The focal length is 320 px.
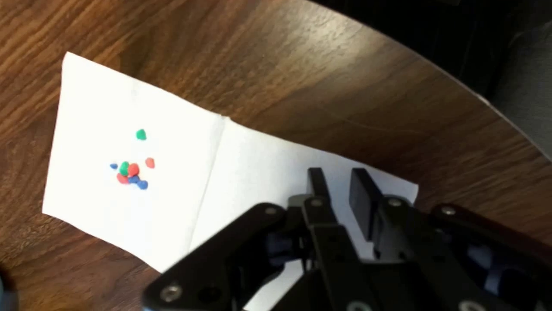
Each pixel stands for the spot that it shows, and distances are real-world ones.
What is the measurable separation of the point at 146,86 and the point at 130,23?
0.121 feet

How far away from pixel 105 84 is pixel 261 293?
0.169 metres

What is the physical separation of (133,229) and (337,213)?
0.141 meters

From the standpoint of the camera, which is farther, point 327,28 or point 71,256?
point 71,256

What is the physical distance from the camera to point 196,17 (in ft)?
0.585

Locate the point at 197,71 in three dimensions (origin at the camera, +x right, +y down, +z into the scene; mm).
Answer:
(-48, -50, 186)

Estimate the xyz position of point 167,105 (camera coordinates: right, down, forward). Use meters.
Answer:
(-0.068, -0.031, 0.195)

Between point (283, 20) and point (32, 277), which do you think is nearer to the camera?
point (283, 20)

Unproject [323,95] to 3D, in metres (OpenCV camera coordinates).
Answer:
(0.024, -0.033, 0.173)

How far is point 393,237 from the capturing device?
0.107m

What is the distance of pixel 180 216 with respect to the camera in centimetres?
21.1

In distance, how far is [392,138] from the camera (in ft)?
0.559

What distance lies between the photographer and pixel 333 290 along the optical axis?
2.91 inches

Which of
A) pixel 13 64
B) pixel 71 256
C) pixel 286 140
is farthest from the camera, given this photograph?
pixel 71 256

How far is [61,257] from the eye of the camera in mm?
244

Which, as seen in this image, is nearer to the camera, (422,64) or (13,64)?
(422,64)

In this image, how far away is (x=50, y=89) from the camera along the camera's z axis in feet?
0.692

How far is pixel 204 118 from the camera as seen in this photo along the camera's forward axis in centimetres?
19.1

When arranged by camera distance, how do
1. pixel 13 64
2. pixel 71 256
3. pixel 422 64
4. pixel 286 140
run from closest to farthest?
pixel 422 64
pixel 286 140
pixel 13 64
pixel 71 256

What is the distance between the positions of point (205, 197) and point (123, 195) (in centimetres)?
6.0

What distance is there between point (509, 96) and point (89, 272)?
3.213 ft

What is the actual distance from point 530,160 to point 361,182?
0.088 m

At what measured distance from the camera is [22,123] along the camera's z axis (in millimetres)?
222
